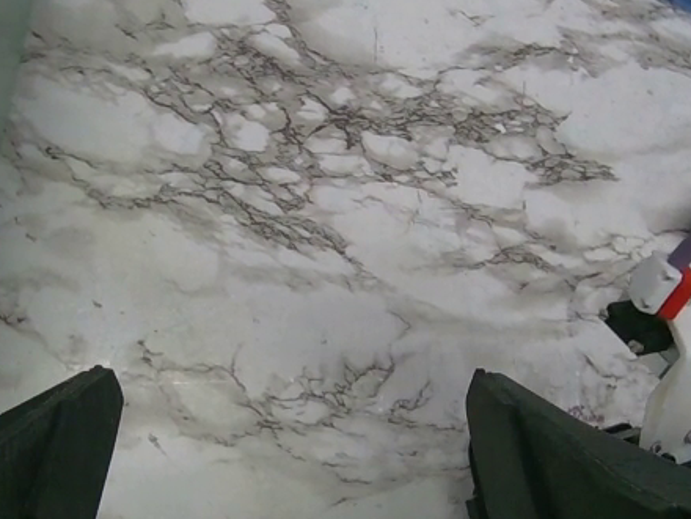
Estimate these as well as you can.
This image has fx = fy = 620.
<question>Is it the surface at [195, 456] or the surface at [46, 7] that's closer to the camera?</question>
<answer>The surface at [195, 456].</answer>
<question>What is the distance between the camera and the surface at [418, 401]? Roughly is fine.</question>
<answer>Approximately 0.36 meters.</answer>
<question>How much distance separates the camera from the surface at [534, 269]? Roughly is fine.</question>
<answer>Approximately 0.41 meters.</answer>
<question>How much is the distance from the surface at [418, 401] to the surface at [281, 151]? Roughly is fine.</question>
<answer>Approximately 0.18 meters.</answer>
<question>When you look at this photo, can you tell me which of the two, the surface at [553, 214] or the surface at [52, 125], is positioned farther away from the camera that took it?</question>
<answer>The surface at [553, 214].</answer>
<question>Give me the range from the camera to the surface at [281, 151]. Roughly is fine.</question>
<answer>Approximately 0.39 meters.</answer>
